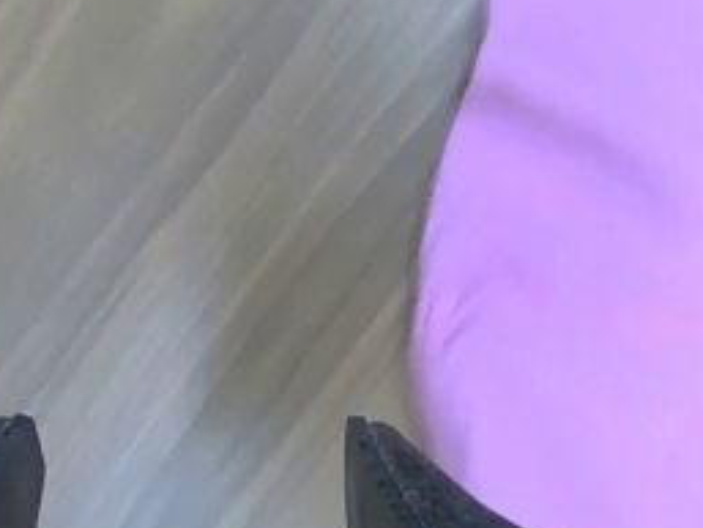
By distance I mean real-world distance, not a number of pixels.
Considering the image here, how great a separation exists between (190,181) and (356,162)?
0.135 ft

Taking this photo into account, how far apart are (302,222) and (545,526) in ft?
0.314

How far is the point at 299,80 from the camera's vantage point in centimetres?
26.3

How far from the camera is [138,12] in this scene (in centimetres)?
26.2

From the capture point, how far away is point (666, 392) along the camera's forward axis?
266 millimetres

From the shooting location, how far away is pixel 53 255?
26.5 centimetres

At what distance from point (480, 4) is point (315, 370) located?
96 millimetres

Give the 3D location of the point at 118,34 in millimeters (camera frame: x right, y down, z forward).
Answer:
(-58, -57, 263)

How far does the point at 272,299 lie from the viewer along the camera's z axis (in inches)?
10.46

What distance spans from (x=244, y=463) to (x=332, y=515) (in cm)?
2.6

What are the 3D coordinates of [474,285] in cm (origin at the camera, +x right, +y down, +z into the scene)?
(2.9, 0.6, 26.5)

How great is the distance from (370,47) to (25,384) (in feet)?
0.395

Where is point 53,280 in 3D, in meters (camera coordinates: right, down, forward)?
(-0.076, 0.004, 0.265)

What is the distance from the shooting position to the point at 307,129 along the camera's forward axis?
26.4 centimetres

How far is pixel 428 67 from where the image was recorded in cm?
26.3

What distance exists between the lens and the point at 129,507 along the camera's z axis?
0.879ft

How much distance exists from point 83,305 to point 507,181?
0.357ft

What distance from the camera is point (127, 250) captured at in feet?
0.869
